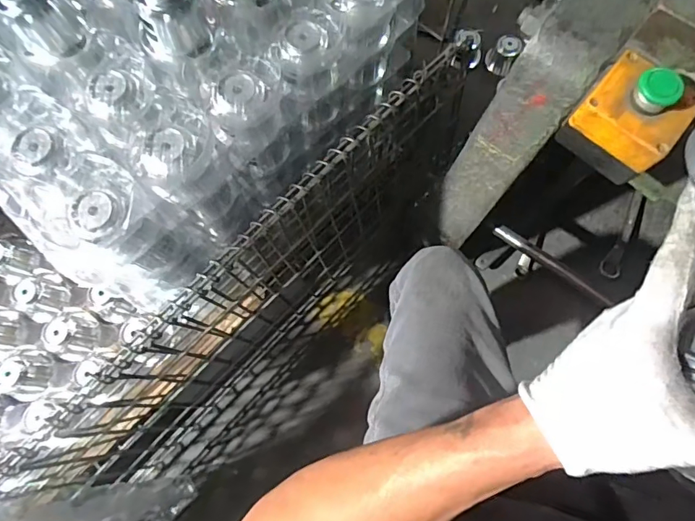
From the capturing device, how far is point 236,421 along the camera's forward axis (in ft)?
3.404

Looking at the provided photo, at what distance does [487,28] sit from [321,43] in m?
0.773

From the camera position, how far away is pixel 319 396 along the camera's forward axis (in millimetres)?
1045

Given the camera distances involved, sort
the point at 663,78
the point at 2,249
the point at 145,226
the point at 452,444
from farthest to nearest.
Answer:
the point at 2,249 > the point at 145,226 > the point at 663,78 > the point at 452,444

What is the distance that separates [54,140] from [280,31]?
0.973 ft

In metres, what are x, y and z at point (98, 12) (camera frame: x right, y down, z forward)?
(-0.304, -0.304, 0.573)

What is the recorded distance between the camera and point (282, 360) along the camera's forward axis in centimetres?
107.4

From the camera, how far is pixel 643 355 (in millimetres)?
235

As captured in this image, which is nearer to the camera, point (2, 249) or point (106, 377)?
point (106, 377)

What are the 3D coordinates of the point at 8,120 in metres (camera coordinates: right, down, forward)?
(-0.394, -0.163, 0.551)

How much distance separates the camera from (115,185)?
22.18 inches

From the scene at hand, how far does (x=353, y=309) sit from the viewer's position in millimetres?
1084

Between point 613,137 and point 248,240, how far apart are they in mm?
432

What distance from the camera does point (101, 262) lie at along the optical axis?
556 millimetres

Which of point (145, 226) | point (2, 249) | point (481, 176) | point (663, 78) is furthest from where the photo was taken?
point (2, 249)

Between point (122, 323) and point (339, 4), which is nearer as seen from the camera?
point (339, 4)

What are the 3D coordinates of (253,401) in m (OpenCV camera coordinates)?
(-0.204, 0.308, 1.049)

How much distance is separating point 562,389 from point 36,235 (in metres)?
0.511

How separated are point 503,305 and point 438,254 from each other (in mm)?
539

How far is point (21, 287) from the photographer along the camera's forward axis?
88.6cm

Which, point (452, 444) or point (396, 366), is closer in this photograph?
point (452, 444)

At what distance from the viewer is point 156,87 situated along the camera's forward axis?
55.6 centimetres

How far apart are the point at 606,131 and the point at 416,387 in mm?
312
